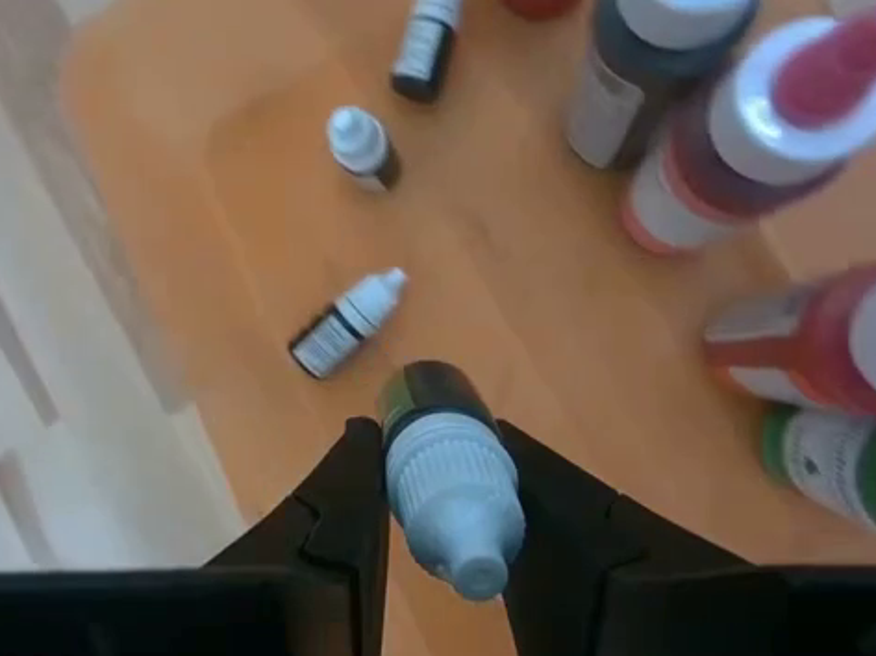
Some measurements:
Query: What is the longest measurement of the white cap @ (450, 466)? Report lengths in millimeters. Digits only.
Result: 26
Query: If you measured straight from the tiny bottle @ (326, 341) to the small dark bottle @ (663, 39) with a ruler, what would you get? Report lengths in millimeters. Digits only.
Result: 130
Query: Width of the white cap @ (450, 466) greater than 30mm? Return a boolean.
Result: false
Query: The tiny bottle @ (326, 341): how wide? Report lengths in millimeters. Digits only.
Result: 17
